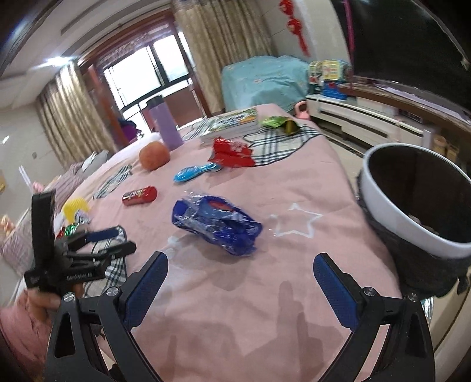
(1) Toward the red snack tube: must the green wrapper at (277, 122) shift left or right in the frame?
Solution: left
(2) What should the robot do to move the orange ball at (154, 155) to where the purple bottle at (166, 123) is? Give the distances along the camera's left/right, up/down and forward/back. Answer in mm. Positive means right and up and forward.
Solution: (+4, +121, +53)
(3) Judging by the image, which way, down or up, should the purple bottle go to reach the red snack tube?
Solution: down
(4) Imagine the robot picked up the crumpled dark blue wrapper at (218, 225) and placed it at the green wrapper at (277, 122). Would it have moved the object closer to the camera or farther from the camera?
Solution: farther
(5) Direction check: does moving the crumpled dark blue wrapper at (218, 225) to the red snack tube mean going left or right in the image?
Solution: left
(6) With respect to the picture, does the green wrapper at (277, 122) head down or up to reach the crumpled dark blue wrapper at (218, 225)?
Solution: down
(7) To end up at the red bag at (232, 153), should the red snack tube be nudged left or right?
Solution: right
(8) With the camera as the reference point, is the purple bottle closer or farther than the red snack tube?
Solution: farther
